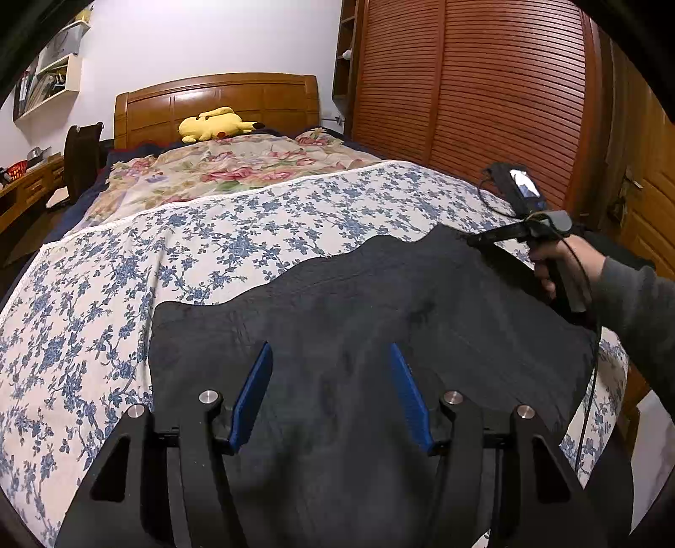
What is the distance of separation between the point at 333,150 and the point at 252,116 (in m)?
0.70

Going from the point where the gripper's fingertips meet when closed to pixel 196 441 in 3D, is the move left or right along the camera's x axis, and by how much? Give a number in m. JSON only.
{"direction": "left", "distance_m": 0.036}

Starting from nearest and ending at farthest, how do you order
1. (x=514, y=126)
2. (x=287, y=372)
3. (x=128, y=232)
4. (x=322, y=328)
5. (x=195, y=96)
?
(x=287, y=372) < (x=322, y=328) < (x=128, y=232) < (x=514, y=126) < (x=195, y=96)

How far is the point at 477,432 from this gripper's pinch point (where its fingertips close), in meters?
0.09

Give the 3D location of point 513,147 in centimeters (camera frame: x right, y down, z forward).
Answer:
(62.4, -47.1, 63.8)

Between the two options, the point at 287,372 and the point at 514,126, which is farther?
the point at 514,126

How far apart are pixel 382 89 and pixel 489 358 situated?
1.45 meters

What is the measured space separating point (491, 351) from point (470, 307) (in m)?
0.07

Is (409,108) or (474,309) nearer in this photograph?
(474,309)

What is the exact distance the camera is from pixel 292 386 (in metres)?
0.20

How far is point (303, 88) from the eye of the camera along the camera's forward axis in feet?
4.80

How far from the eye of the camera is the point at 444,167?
0.95 metres

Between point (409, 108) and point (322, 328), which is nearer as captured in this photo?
point (322, 328)

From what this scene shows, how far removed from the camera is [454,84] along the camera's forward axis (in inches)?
28.86

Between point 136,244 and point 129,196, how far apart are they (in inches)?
17.40

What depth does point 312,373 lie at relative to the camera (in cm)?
20.6

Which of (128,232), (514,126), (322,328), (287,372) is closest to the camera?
(287,372)

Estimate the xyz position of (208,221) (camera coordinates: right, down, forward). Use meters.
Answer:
(-0.252, -0.130, 0.483)

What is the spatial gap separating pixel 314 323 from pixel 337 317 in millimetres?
25

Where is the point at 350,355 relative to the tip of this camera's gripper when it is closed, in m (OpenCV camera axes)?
(0.017, 0.027, 0.091)

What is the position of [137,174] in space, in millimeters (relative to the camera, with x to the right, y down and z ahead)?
(-845, -480, 824)

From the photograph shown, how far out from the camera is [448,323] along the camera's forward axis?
259 mm

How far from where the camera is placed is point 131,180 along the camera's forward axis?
0.77 meters

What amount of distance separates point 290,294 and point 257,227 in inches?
9.05

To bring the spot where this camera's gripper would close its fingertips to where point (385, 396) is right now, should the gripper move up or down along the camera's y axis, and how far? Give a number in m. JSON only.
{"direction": "down", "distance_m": 0.052}

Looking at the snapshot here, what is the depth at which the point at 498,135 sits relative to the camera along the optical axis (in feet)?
2.21

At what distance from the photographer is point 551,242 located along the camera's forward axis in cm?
25.4
